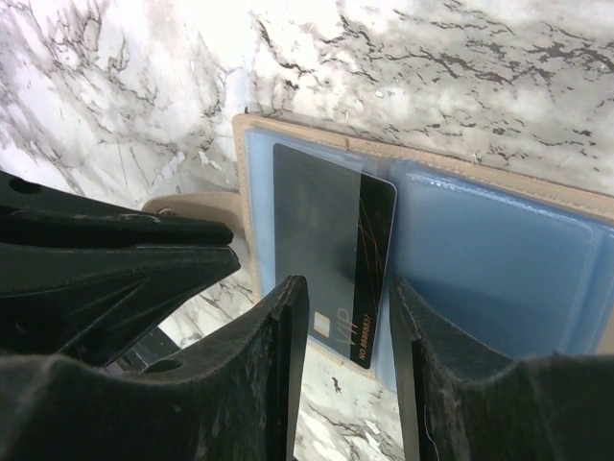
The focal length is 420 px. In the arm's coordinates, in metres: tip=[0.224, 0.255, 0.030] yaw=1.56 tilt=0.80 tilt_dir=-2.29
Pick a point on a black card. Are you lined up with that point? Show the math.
Black card: at (335, 201)
Going straight down, the gripper lands at: (366, 274)
Gap right in the image ≈ -0.014 m
Gap up in the image ≈ 0.027 m
Image right, in the arm's axes = (cos(yaw), sin(yaw)) = (cos(1.56), sin(1.56)) = (0.011, 1.000)
Image up, in the arm's axes = (-sin(yaw), cos(yaw)) = (-1.000, 0.011)
Move = gap right × image right + gap up × image up = -0.014 × (0.011, 1.000) + 0.027 × (-1.000, 0.011) = (-0.027, -0.014) m
Goal = tip + move = (0.224, 0.255) + (-0.027, -0.014) = (0.197, 0.241) m
Distance to move = √((-0.027)² + (-0.014)²) = 0.030 m
Lined up (within 0.02 m)? 0.030 ≥ 0.02, so no
